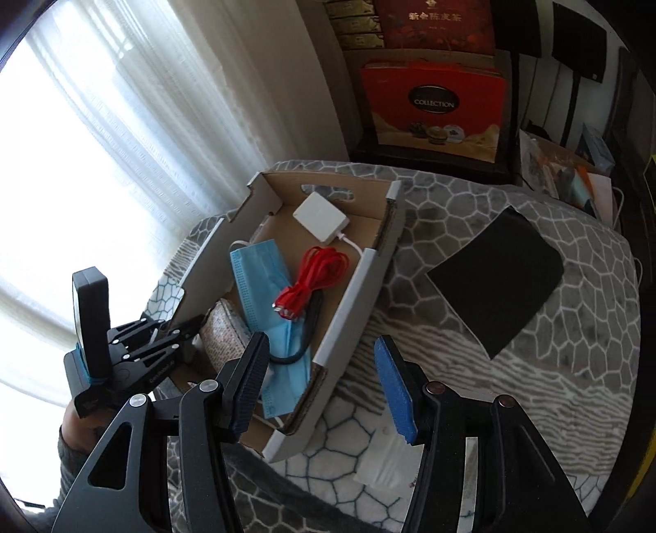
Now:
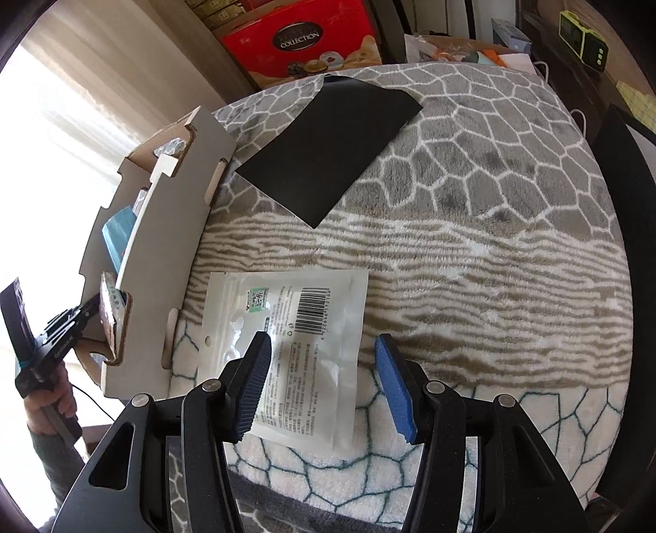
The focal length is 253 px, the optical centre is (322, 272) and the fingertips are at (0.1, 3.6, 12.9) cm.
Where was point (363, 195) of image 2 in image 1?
[524, 344]
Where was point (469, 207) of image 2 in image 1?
[572, 367]
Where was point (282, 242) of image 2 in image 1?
[467, 364]
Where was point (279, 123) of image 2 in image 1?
[461, 233]
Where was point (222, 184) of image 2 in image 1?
[395, 270]
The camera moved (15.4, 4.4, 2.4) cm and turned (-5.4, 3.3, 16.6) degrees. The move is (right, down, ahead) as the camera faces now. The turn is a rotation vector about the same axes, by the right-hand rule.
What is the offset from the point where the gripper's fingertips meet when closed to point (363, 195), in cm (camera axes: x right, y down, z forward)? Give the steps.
Same point in image 1: (524, 344)
Lens distortion: too large to triangulate
Depth by eye: about 15.6 cm
Right of the camera: about 2.6 cm
Down from the camera: about -4.9 cm
Offset = (right, down, depth) - fingertips = (2.6, -4.9, 15.6) - (0.1, 3.6, 12.9) = (2.5, -8.5, 2.7) cm
Between the fingers? no
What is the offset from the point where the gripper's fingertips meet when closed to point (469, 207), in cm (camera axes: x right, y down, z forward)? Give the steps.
Same point in image 1: (572, 367)
Lens distortion: too large to triangulate
Depth by eye: about 12.8 cm
Right of the camera: about 8.7 cm
Down from the camera: about -3.8 cm
Offset = (right, down, depth) - fingertips = (8.7, -3.8, 12.8) - (0.1, 3.6, 12.9) = (8.6, -7.4, -0.1) cm
Between the fingers? no
